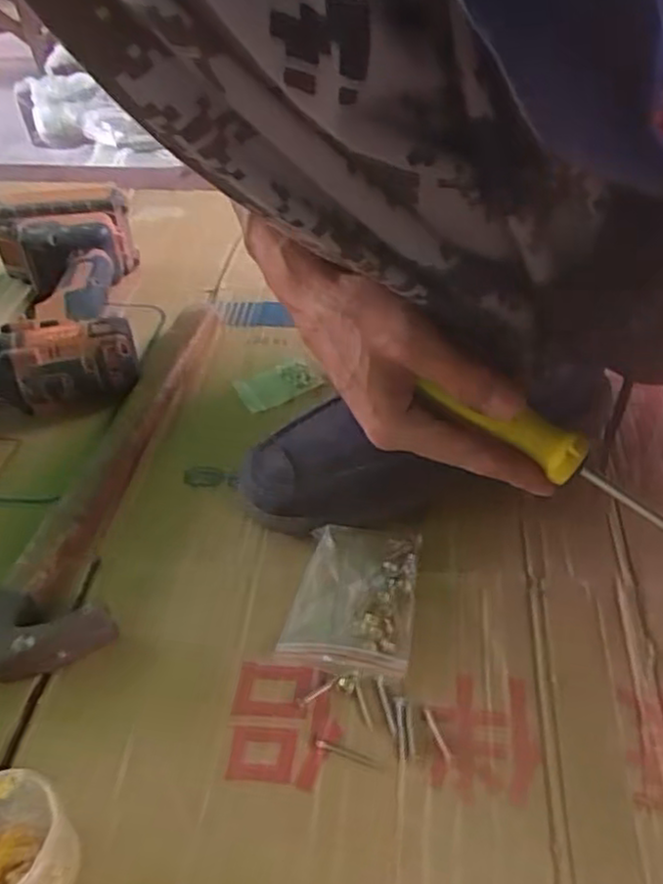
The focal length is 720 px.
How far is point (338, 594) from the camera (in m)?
0.391
